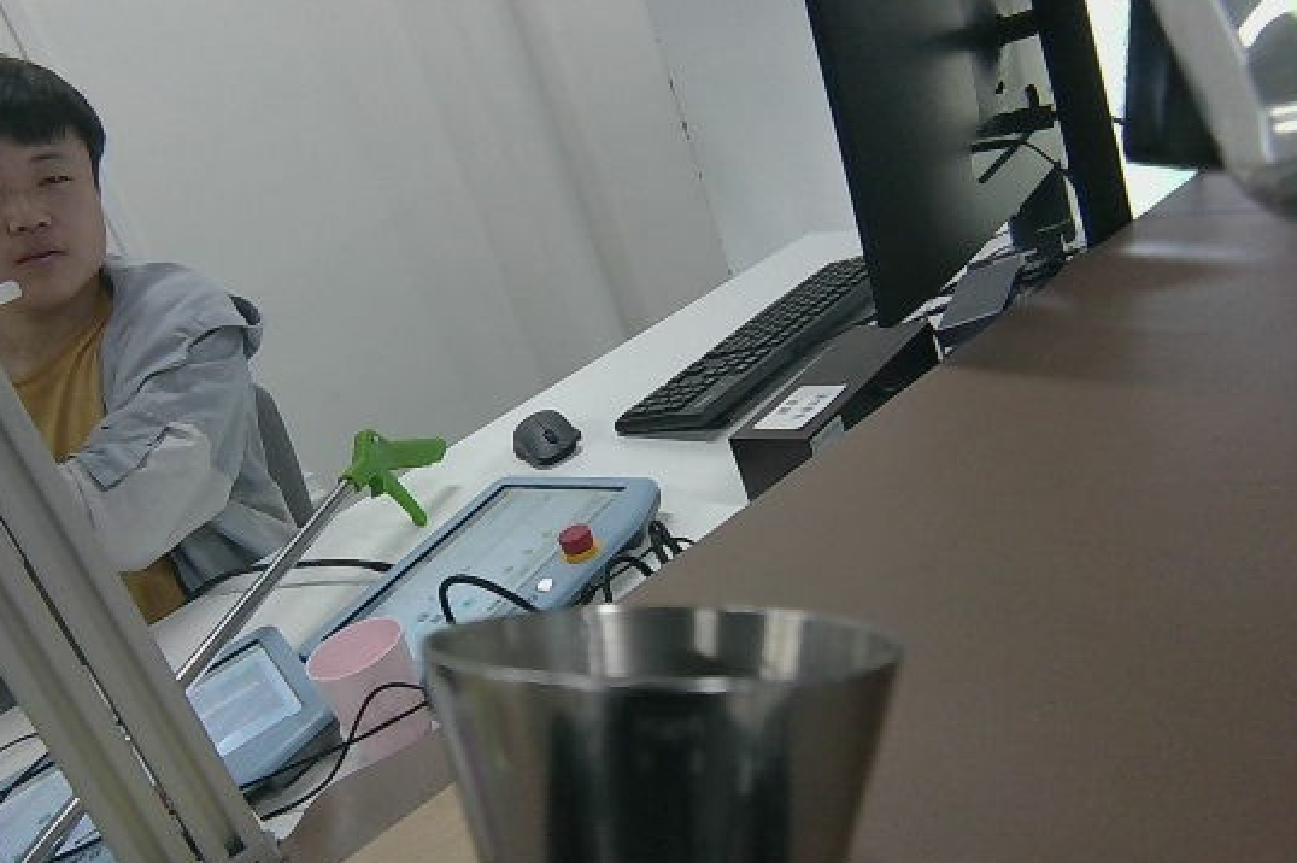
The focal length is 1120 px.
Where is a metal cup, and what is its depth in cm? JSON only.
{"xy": [661, 762], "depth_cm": 15.3}
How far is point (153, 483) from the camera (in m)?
1.148
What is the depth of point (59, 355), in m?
1.215
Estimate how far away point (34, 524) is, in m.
0.489
